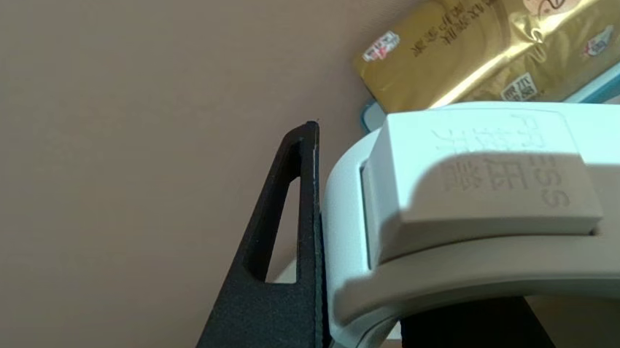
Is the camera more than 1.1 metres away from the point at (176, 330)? no
